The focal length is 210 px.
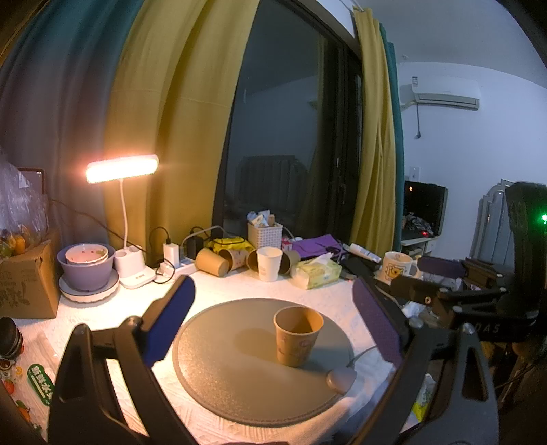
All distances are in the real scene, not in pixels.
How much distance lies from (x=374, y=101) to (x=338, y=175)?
595mm

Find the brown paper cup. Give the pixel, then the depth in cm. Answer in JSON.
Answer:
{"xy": [297, 335], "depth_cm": 25.8}

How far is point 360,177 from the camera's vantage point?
124.1 centimetres

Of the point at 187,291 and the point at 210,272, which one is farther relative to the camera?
the point at 210,272

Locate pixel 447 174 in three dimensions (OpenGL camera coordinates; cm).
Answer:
(188.9, 51.7, -162.8)

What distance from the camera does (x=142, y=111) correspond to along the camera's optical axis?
0.41 m

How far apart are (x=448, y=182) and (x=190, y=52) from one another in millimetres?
2443

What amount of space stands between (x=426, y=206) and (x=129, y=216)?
2.17 metres

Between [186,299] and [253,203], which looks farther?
[253,203]

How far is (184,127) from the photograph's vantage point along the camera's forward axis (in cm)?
51.7

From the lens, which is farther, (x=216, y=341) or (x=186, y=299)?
(x=216, y=341)

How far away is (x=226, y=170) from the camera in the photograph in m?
0.75

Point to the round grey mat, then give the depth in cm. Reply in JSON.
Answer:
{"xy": [222, 369], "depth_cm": 26.5}

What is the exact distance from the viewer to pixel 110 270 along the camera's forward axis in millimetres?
404

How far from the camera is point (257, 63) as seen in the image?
0.78 meters

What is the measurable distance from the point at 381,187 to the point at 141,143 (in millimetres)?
1308

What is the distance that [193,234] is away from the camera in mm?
618

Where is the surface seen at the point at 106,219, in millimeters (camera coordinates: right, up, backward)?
(-452, 7, -440)

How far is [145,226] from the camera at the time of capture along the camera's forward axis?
0.53m
